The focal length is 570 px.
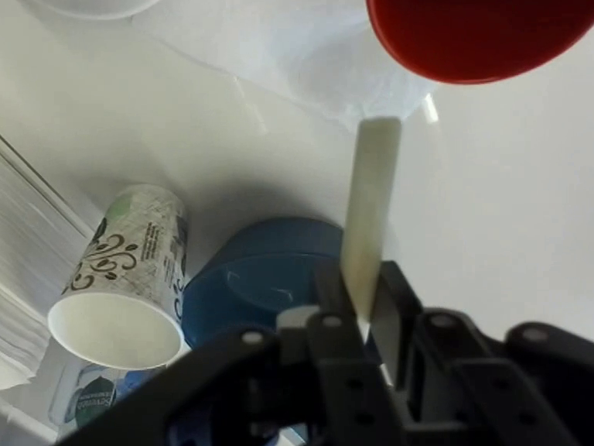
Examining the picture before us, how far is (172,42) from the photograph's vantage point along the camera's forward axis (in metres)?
0.337

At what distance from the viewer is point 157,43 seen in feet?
1.114

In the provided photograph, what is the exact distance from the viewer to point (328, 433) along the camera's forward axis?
0.087 m

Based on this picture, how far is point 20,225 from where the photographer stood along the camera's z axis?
40.2 centimetres

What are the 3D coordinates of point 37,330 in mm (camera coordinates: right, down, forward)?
(-187, 77, 396)

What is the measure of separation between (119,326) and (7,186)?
13.0 centimetres

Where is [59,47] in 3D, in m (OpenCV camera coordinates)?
(-0.147, -0.109, 0.342)

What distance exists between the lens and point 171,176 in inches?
16.45

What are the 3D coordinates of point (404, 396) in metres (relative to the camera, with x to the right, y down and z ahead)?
(0.025, 0.041, 0.137)

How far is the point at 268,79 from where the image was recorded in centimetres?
35.6

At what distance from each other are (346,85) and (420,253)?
17.1 centimetres

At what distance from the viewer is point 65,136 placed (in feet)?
1.287

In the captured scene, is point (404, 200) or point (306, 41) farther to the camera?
point (404, 200)

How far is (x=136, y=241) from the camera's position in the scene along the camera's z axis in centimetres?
37.5

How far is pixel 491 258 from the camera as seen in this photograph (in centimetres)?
47.0

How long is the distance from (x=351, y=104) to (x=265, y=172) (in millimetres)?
82

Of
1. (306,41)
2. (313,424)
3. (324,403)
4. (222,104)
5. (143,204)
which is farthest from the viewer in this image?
(143,204)

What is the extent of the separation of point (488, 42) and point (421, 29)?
0.027m

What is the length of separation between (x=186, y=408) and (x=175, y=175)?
335 millimetres

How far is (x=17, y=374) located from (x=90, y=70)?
0.215m

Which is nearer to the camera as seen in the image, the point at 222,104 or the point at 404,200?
the point at 222,104

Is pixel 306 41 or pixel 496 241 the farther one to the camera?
pixel 496 241

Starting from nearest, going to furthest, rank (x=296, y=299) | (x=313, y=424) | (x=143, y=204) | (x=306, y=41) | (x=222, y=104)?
(x=313, y=424) < (x=306, y=41) < (x=222, y=104) < (x=143, y=204) < (x=296, y=299)
